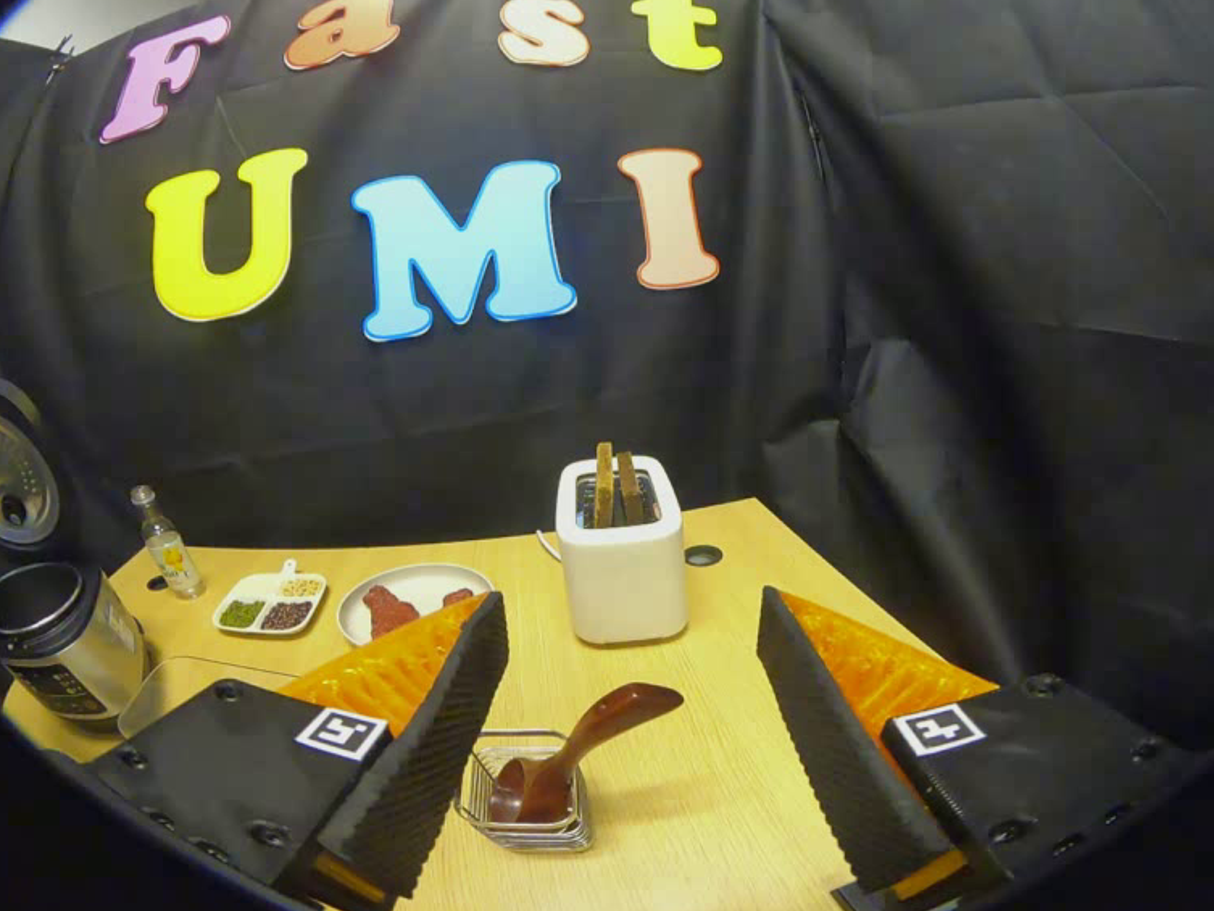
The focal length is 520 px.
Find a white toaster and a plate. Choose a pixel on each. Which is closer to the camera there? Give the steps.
White toaster: pixel (621, 571), depth ≈ 45.0 cm
Plate: pixel (410, 595), depth ≈ 56.8 cm
Depths: 45.0 < 56.8
Closer: white toaster
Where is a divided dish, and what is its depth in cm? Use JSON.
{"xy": [271, 602], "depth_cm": 51.2}
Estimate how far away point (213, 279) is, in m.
0.660
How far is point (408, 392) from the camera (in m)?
0.824
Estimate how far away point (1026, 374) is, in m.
0.569
